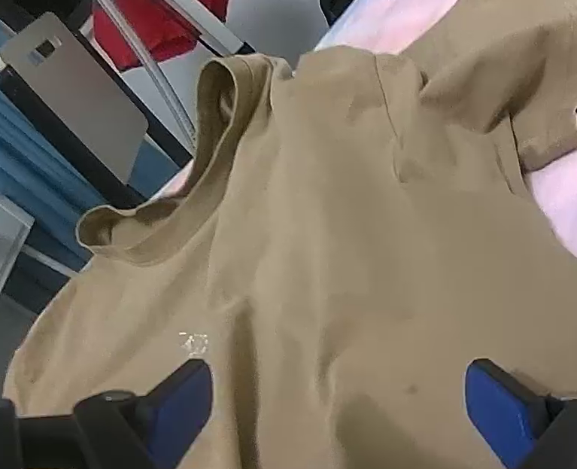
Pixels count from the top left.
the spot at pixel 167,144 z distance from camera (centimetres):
133.0
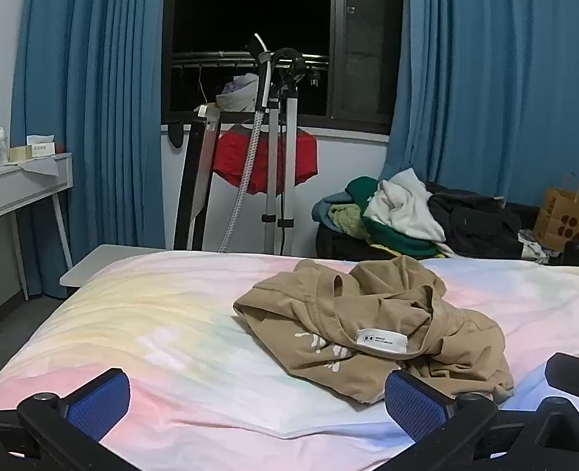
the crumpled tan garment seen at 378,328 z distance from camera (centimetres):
46.1
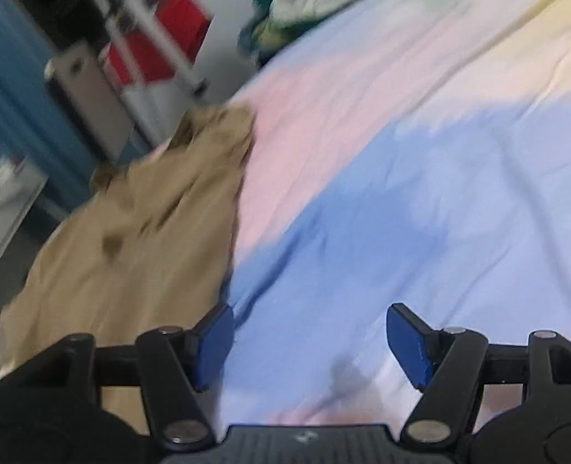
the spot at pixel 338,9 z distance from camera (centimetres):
105.9
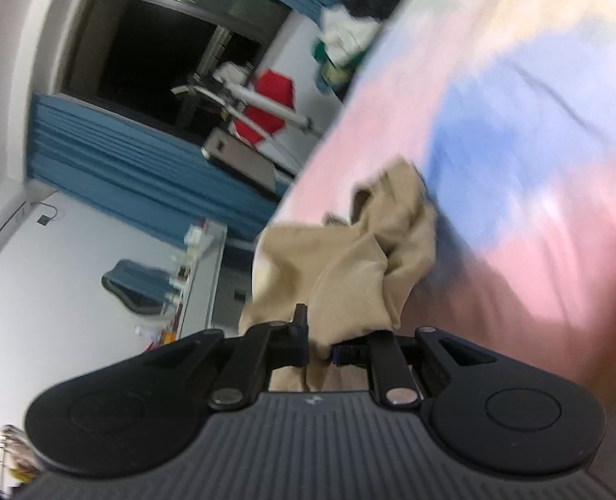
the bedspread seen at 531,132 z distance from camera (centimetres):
22.9
